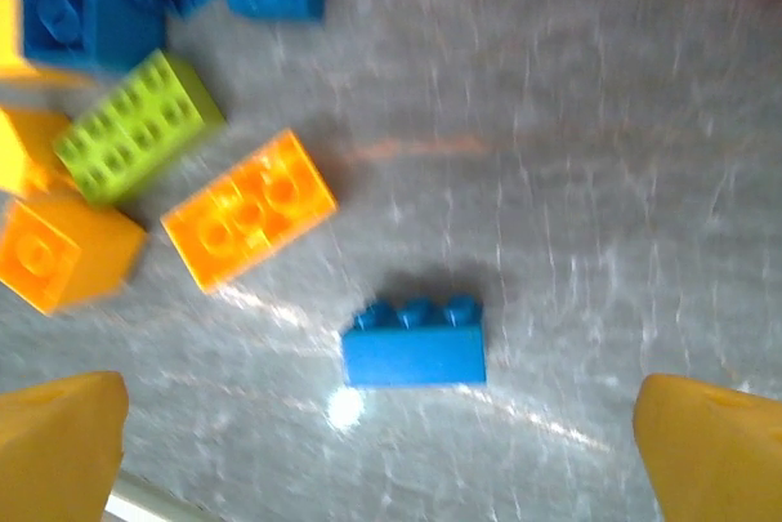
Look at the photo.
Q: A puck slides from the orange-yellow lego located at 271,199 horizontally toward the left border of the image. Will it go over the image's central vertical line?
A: no
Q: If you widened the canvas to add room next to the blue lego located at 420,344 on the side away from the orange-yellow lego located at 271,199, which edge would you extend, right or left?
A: right
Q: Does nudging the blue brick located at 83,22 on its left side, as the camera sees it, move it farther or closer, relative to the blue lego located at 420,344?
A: closer
